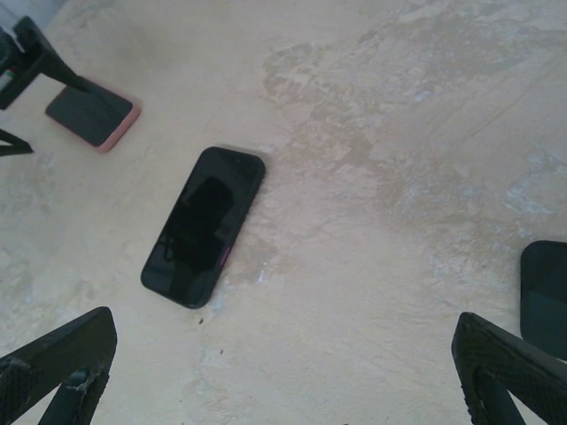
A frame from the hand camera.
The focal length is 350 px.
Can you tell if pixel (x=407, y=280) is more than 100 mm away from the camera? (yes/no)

Yes

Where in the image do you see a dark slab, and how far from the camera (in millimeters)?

(x=545, y=297), 222 mm

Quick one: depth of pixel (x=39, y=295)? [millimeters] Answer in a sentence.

It's roughly 360 mm from the lens.

